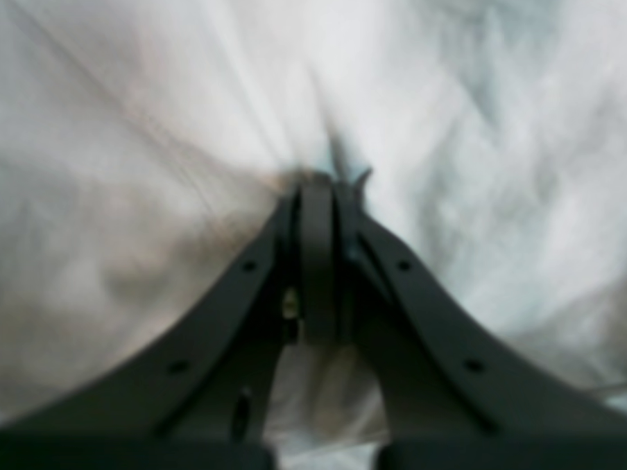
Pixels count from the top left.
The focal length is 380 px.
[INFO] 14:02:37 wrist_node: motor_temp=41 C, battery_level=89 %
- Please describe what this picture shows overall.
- A blurry close-up shows pale, whitish-grey cloth with soft folds and creases filling most of the view. Dark gripper fingers reach in from the bottom and come together near the middle, against the cloth. Parts of the cloth have a faint brownish or bluish-green tint.
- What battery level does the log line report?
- The log line reports a battery level of 89 %.
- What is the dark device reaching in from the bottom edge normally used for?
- It is a gripper, used for grasping and holding things.
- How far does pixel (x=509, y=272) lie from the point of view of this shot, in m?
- 0.114 meters.
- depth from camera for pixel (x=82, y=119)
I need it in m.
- 0.128 meters.
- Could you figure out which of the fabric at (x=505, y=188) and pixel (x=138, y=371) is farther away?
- The fabric at (x=505, y=188).
